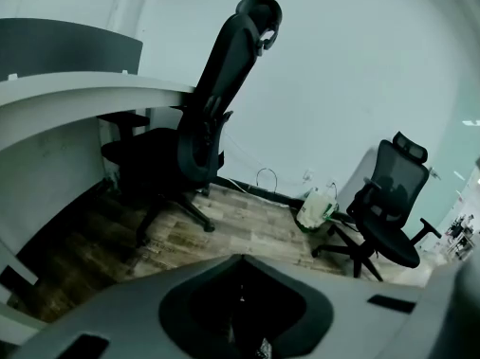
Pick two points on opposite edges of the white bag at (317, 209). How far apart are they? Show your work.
Real span ≈ 22.9 cm
Edges: (303, 201), (329, 217)
Apparent span = sqrt((329 - 303)^2 + (217 - 201)^2) = 31 px
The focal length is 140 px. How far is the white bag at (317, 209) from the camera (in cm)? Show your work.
Depth = focal length * real span / apparent span = 140 * 22.9 / 31 = 103.4 cm
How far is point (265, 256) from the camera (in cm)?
82.5
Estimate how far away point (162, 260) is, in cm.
62.0
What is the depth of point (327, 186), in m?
1.206
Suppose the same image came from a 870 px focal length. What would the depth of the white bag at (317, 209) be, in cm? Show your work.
Depth = focal length * real span / apparent span = 870 * 22.9 / 31 = 642.7 cm
